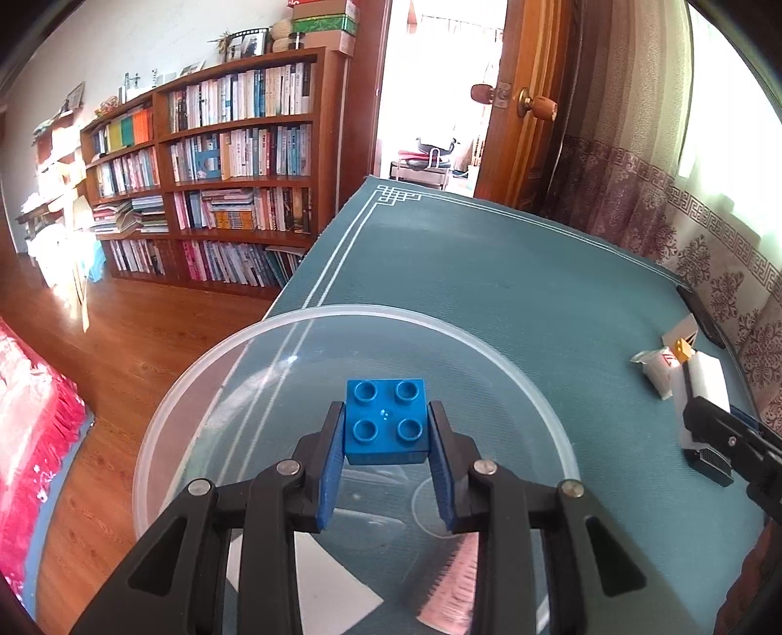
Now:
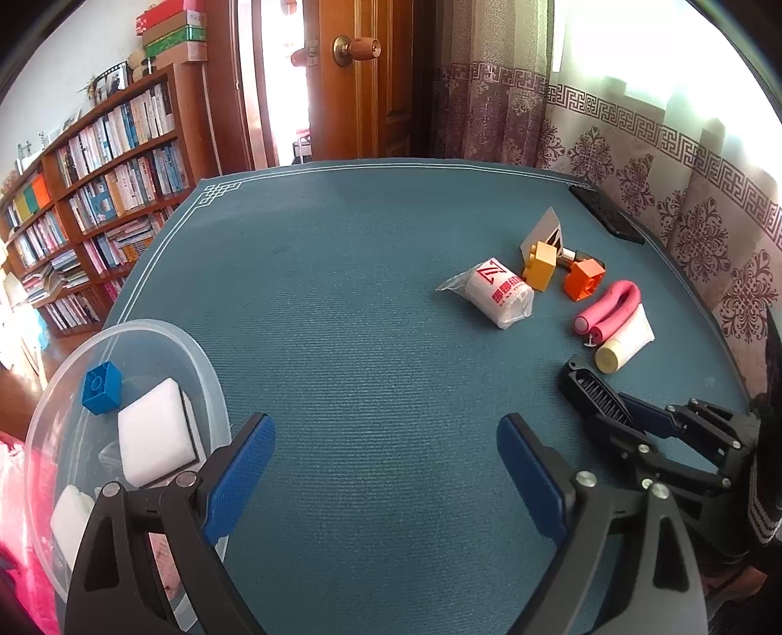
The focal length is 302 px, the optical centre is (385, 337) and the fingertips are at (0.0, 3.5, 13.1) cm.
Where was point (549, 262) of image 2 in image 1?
[688, 356]
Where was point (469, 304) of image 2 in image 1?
[645, 376]
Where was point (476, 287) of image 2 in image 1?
[659, 366]
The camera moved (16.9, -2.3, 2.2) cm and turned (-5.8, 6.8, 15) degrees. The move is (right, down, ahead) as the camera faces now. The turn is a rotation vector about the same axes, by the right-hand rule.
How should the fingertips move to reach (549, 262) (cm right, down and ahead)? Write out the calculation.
In image 1: (688, 356)
Lens distortion: too large to triangulate
Depth by eye ≈ 22.2 cm
Right of the camera ≈ 13.8 cm
Down from the camera ≈ -6.3 cm
Offset = (right, down, depth) - fingertips = (13.8, -6.3, 22.2) - (0.0, 3.5, 13.1) = (13.8, -9.8, 9.1) cm
Between the fingers? no
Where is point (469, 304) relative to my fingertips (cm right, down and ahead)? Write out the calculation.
In image 1: (645, 376)
Lens distortion: too large to triangulate
Depth by eye ≈ 23.1 cm
Right of the camera ≈ 6.6 cm
Down from the camera ≈ -2.6 cm
Offset = (right, down, depth) - fingertips = (6.6, -2.6, 23.1) - (0.0, 3.5, 13.1) = (6.6, -6.1, 10.0) cm
Between the fingers? no
